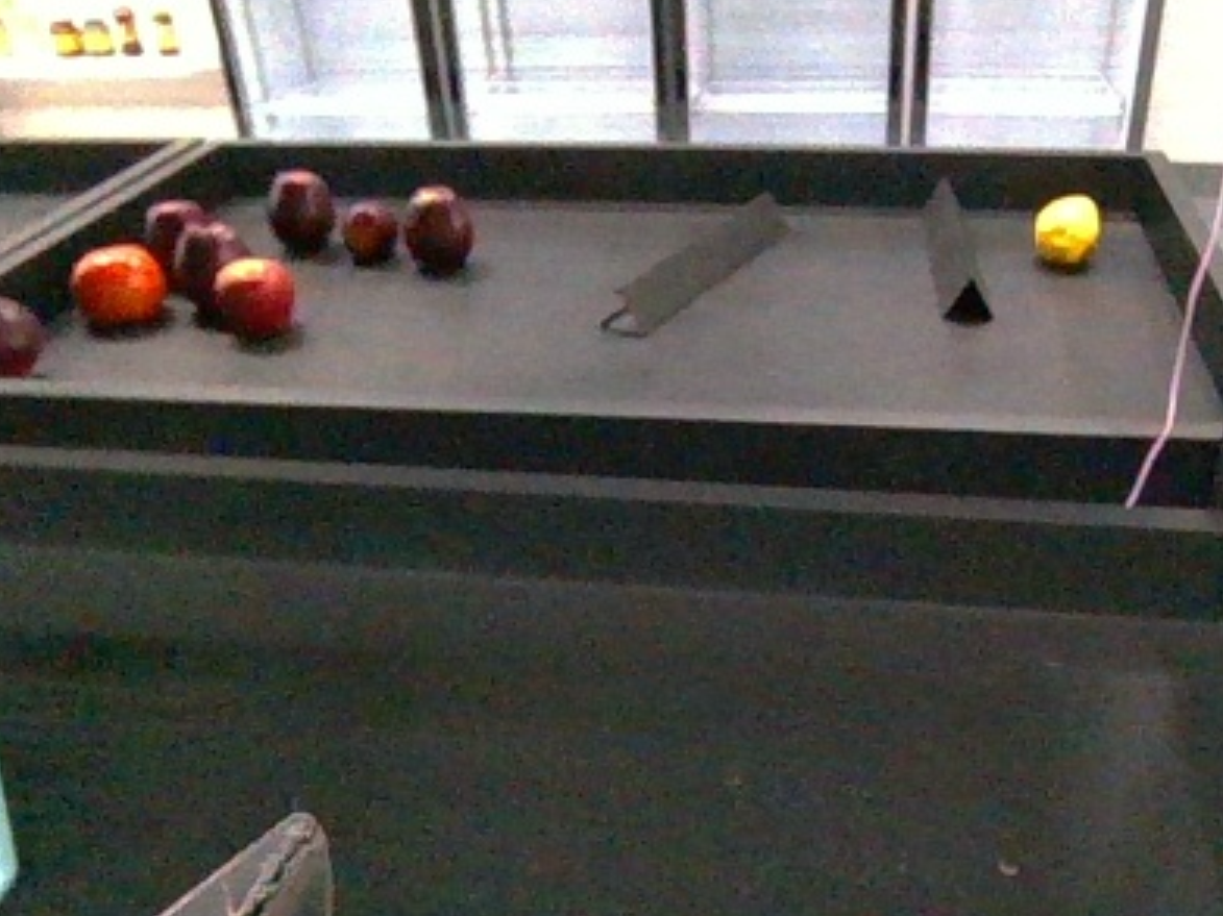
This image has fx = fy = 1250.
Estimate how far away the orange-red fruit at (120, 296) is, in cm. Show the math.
Actual size ≈ 8.0 cm
Endpoints: (120, 245), (120, 326)
Size in pixels = 326 − 245 = 81 px
Depth = focal length × actual size / size in pixels = 1250 × 8.0 / 81 = 123.5 cm
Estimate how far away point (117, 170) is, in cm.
159.7
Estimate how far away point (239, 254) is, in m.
1.253
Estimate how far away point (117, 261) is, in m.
1.217
